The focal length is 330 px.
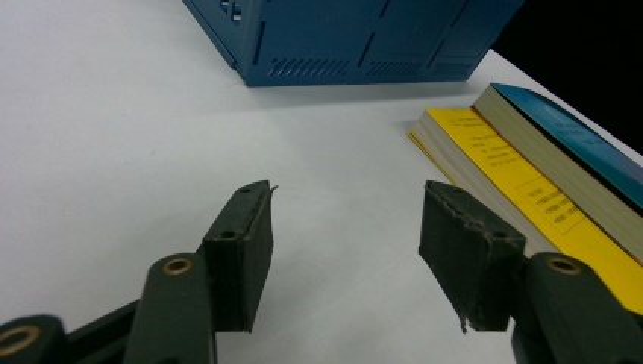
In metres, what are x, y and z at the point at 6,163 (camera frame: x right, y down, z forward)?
(-0.115, -0.007, 0.119)

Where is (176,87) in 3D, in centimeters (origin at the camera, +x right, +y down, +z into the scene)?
(-8.0, -5.2, 18.0)

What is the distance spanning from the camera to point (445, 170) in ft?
0.680

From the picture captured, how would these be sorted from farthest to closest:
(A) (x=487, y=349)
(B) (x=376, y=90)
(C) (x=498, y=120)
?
(B) (x=376, y=90), (C) (x=498, y=120), (A) (x=487, y=349)

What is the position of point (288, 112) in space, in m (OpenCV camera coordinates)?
(-0.020, -0.042, 0.199)

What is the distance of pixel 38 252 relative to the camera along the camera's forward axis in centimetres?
10.3

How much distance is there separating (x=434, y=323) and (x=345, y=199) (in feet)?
0.222

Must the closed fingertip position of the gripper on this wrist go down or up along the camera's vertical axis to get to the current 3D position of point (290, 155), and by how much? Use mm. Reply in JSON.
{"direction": "up", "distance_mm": 22}

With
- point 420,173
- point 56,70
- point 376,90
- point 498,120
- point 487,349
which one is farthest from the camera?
point 376,90

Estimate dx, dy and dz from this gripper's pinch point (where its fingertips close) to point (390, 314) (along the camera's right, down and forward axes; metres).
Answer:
(0.018, 0.045, 0.016)

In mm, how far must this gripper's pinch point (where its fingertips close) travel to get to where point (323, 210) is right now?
43

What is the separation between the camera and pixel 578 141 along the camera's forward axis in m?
0.220

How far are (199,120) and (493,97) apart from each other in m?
0.202

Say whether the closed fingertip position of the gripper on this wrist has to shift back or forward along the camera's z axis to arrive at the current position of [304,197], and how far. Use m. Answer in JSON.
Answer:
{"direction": "forward", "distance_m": 0.043}

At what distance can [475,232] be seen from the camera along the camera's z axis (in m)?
0.074

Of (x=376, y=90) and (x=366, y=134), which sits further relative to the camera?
(x=376, y=90)

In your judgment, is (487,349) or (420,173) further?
(420,173)

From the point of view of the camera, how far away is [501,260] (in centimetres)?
6.9

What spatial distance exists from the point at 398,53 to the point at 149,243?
0.216 m

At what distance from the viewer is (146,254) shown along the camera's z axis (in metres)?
0.114

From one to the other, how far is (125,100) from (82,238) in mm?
79

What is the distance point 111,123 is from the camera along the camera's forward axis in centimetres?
14.8

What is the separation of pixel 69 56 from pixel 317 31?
0.134 m

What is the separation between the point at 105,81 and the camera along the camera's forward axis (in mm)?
165

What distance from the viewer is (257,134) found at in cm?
17.6

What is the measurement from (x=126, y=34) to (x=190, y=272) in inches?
7.73
